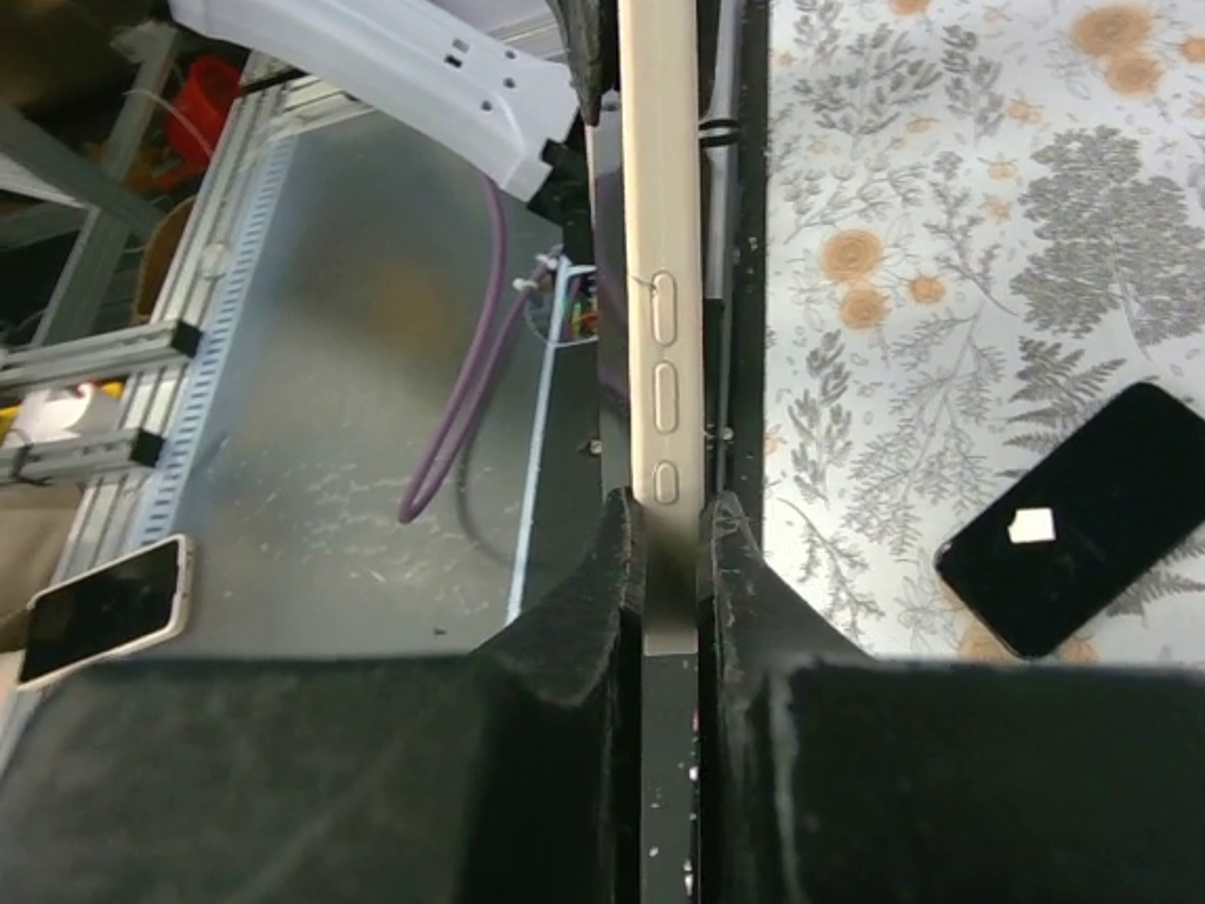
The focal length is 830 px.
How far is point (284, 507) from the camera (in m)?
0.62
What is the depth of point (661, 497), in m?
0.13
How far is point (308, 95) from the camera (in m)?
0.86
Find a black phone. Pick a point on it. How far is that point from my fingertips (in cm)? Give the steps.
Where the fingertips would meet: pixel (671, 515), depth ≈ 14.9 cm
Black phone: pixel (1147, 471), depth ≈ 40.1 cm
Forward = object depth − fingertip depth = 40.1 − 14.9 = 25.2 cm
Right of the fingertips ≈ 23.0 cm
Down from the fingertips ≈ 1.2 cm
Straight-line distance = √(forward² + right² + down²) = √(25.2² + 23.0² + 1.2²) = 34.1 cm
